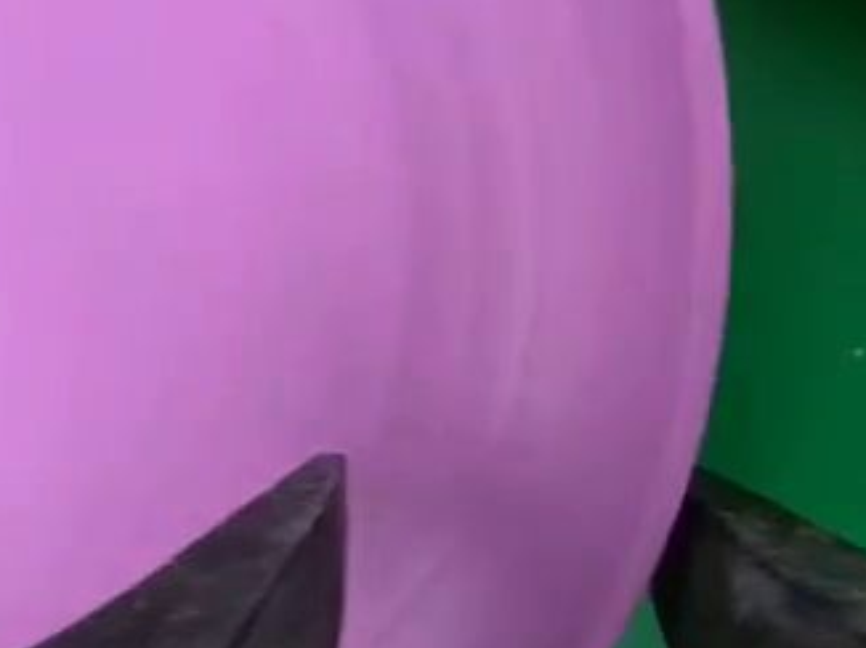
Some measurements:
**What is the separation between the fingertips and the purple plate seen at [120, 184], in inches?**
Around 2.6 in, I'd say.

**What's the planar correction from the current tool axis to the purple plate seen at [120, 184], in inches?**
Shift 2.0 in to the left and 1.5 in up.

